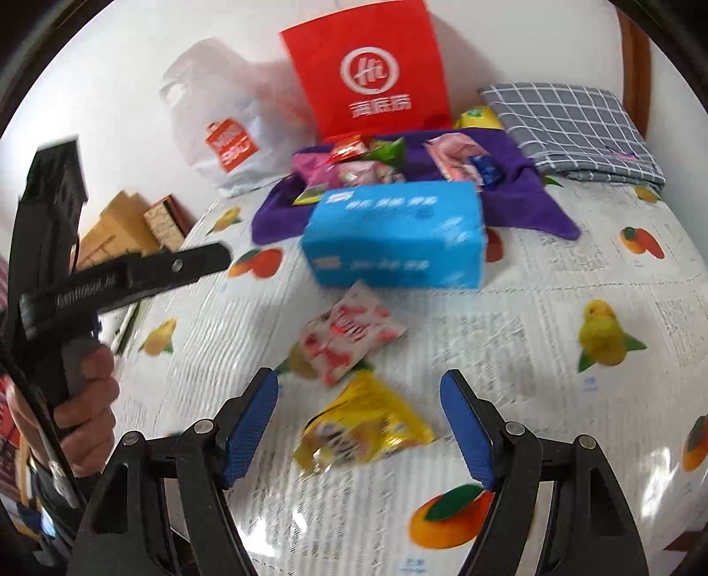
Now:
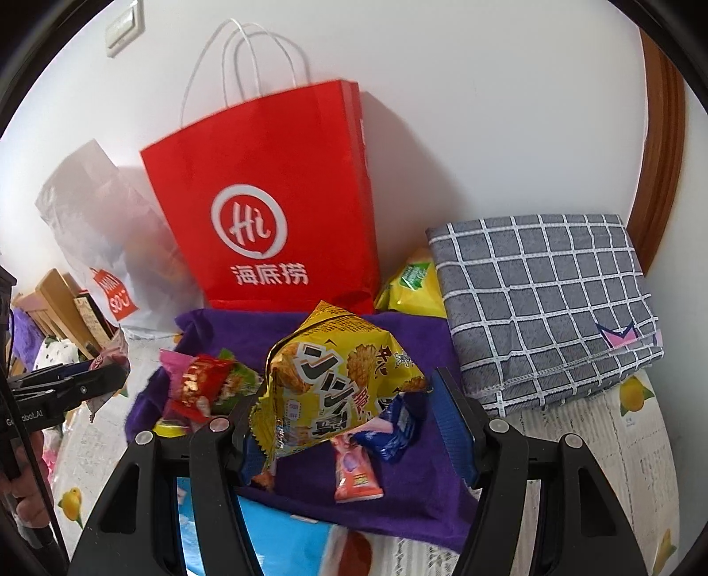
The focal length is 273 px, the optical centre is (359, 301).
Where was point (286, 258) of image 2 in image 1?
[396, 91]
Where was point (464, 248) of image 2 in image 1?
[504, 96]
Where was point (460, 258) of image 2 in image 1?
[503, 101]
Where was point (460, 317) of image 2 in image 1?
[510, 123]
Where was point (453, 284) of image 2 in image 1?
[502, 110]
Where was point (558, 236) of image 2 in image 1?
[565, 95]
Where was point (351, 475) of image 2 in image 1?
hidden
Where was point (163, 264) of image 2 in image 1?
[284, 114]
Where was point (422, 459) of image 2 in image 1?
[511, 188]
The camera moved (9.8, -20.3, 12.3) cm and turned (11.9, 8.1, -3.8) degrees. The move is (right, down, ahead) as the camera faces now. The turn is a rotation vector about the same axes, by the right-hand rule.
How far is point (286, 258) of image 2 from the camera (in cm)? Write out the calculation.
Same point in image 1: (396, 91)
Lens distortion: too large to triangulate
Estimated depth ≈ 27.3 cm
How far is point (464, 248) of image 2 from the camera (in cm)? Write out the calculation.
Same point in image 1: (504, 96)
Lens distortion: too large to triangulate
Estimated depth ≈ 30.2 cm
